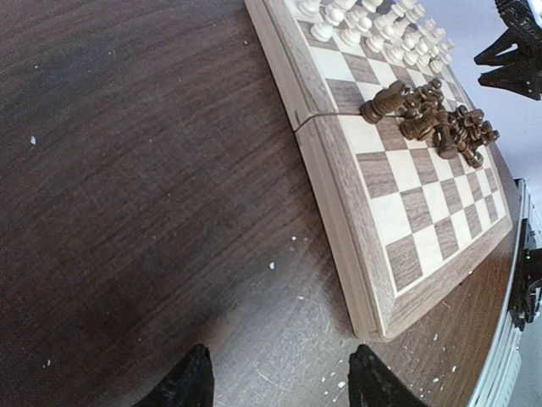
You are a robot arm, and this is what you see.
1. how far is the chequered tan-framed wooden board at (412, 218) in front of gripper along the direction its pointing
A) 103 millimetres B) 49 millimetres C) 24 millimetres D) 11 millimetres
A
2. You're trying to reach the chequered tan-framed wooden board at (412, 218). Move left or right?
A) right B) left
A
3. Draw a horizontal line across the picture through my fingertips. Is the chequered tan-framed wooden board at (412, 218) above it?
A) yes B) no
A
